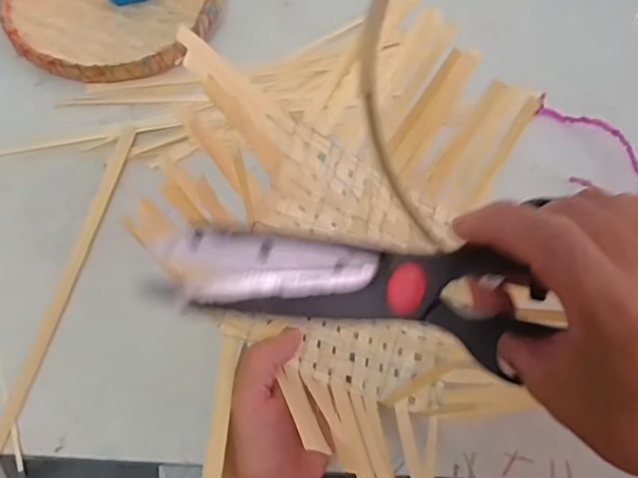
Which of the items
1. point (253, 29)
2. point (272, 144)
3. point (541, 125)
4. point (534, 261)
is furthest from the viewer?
point (253, 29)

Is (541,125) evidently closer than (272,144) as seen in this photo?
No

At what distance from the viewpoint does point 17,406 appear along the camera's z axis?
1.277 ft

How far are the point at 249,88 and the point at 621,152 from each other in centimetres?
36.0

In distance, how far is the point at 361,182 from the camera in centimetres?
40.5

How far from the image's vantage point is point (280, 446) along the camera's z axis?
30.4 cm

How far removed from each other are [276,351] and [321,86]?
0.185 metres

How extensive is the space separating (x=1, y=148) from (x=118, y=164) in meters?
0.109

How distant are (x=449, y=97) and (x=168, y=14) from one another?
1.149 ft

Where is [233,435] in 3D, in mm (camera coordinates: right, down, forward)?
(-48, 112, 297)

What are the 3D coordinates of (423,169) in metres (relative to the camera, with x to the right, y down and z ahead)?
(0.079, -0.049, 0.413)

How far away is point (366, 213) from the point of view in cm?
40.3

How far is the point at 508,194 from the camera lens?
53.1cm

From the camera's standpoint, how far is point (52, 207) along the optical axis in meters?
0.488

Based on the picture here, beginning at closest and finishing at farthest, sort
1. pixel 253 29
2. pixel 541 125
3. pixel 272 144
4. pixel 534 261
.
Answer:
pixel 534 261 → pixel 272 144 → pixel 541 125 → pixel 253 29

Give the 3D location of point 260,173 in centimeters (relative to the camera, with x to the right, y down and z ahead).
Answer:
(-3.5, -3.8, 34.5)

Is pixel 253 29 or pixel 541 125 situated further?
pixel 253 29

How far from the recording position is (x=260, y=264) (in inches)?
6.43

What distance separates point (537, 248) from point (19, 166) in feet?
1.557

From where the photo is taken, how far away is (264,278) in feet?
0.534

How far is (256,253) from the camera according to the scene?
0.163 meters

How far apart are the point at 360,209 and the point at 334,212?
0.022 metres
